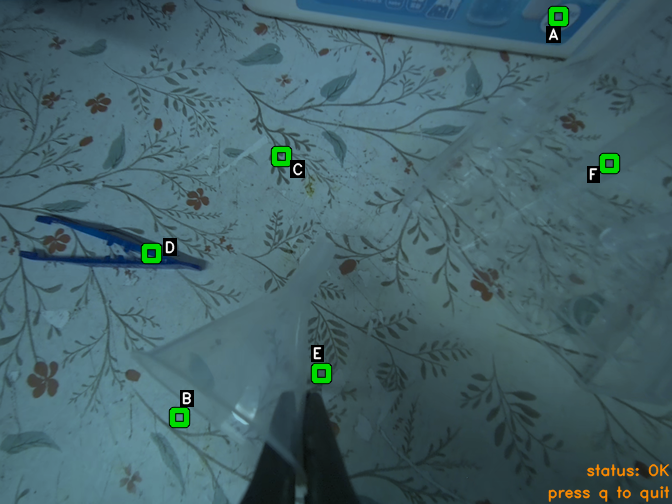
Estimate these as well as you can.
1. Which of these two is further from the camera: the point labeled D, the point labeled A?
The point labeled A.
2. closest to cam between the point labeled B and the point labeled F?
The point labeled B.
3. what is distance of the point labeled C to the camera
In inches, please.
7.3 in.
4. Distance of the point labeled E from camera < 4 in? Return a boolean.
False
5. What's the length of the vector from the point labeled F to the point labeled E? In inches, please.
8.7 in.
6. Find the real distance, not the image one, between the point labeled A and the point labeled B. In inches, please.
12.2 in.
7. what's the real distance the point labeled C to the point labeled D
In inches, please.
3.8 in.
